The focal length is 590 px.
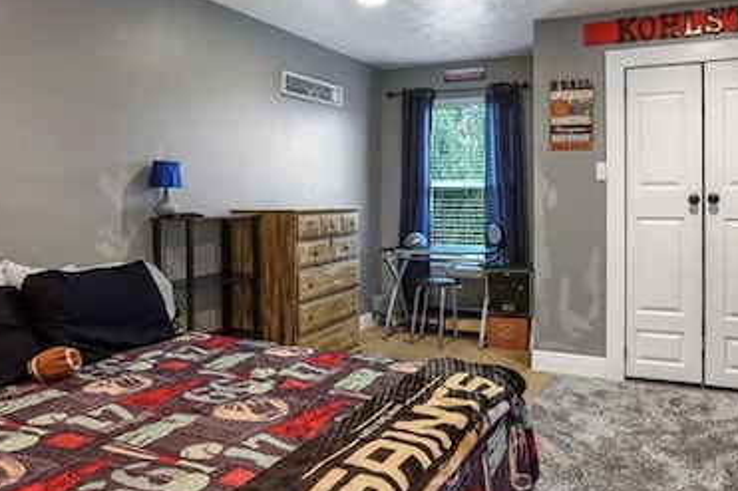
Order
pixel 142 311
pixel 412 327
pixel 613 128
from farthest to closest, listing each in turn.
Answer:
pixel 412 327
pixel 613 128
pixel 142 311

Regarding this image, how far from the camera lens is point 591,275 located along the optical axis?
3.92 meters

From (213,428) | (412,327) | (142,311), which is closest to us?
(213,428)

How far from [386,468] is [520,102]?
424 cm

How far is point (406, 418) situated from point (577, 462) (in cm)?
145

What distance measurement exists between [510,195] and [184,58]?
9.50 feet

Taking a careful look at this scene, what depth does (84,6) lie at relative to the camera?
289 centimetres

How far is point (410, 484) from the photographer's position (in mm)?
1353

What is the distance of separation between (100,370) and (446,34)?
129 inches

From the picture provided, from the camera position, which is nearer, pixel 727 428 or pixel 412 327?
pixel 727 428

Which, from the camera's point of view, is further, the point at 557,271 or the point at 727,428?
the point at 557,271

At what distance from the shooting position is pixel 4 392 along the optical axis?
214 cm

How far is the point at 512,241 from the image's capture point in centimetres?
510

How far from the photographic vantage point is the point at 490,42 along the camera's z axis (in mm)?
4563

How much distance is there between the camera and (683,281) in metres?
3.65

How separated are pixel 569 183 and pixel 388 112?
2297 mm

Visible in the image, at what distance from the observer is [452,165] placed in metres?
5.48

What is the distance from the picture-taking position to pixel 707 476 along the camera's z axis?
2.53 meters

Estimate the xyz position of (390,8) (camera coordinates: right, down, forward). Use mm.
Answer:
(151, -1547, 3703)

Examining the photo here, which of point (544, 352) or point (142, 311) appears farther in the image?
point (544, 352)

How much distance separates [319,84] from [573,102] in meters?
2.02

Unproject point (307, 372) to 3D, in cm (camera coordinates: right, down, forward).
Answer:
(-22, 47, 228)

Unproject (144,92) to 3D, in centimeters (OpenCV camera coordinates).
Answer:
(-122, -85, 326)
